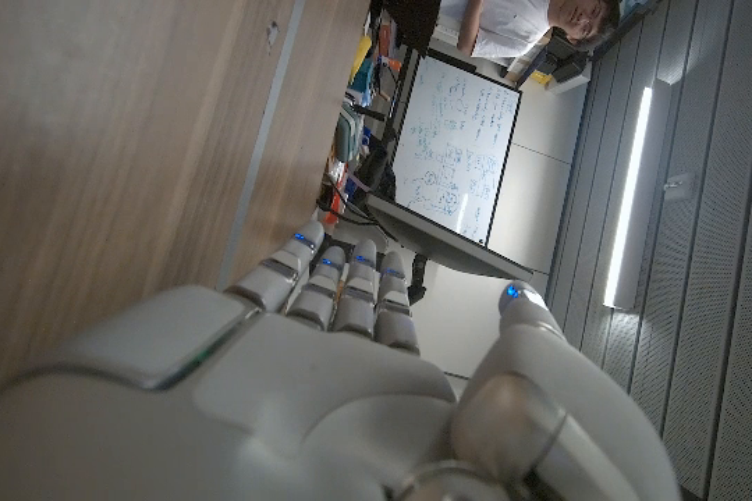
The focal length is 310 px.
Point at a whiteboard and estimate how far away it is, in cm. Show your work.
Location: (453, 146)
Opposite edges: (400, 137), (505, 162)
Size in pixels = √((505 - 400)² + (162 - 137)²) = 108 px
True size ≈ 75.5 cm
Depth = focal length × true size / size in pixels = 310 × 75.5 / 108 = 216.7 cm
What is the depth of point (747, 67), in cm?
143.6
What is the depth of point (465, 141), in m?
2.155
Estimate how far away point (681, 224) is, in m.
1.533
